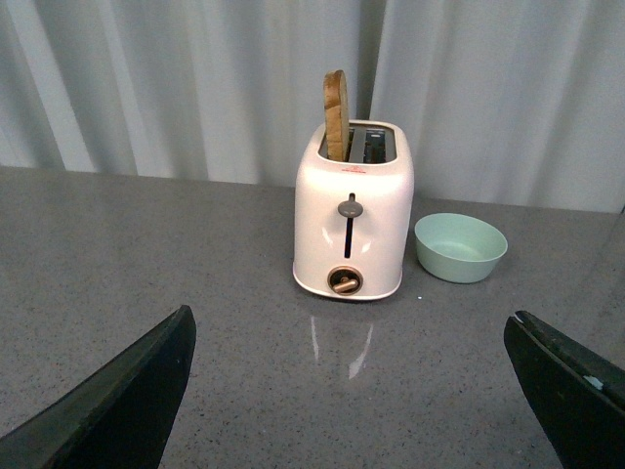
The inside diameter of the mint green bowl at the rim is 114 mm.
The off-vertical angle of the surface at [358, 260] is 1°.
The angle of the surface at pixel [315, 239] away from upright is 2°.
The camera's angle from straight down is 60°.
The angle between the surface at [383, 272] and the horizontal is 88°.
